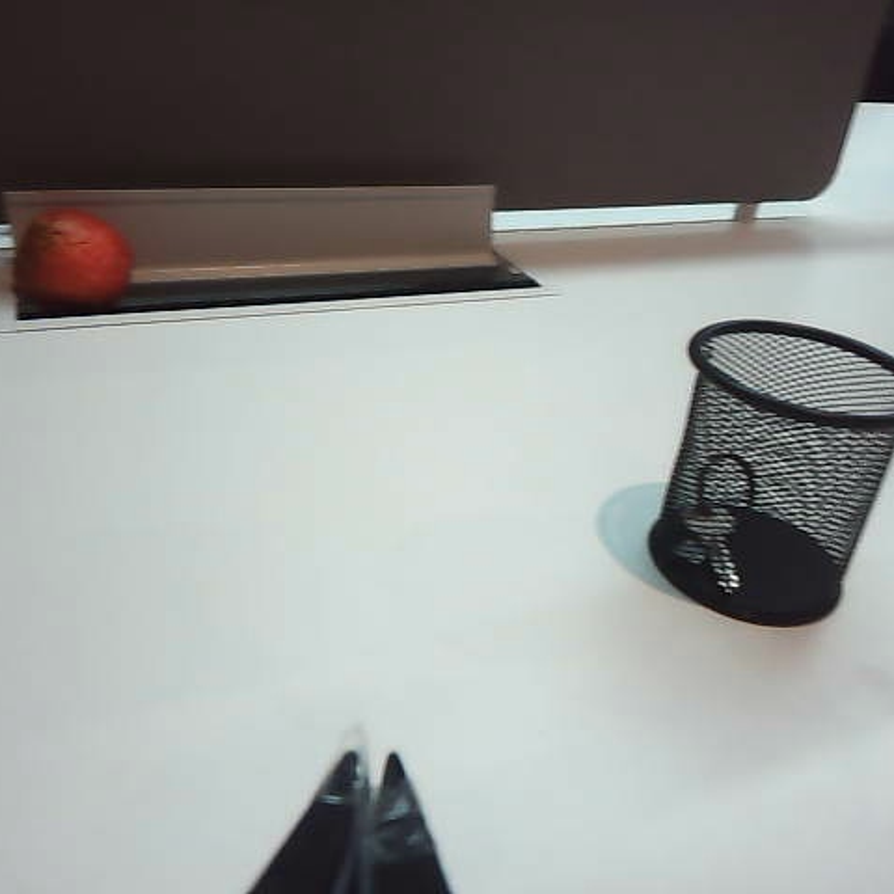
**Is the gripper to the left of the keys at [716, 533] in the image? Yes or no?**
Yes.

**How far away along the pointing direction is the keys at [716, 533] from the gripper fingertips (millimetres)? Reply in plain English.**
The axial distance from the jaws to the keys at [716, 533] is 220 millimeters.

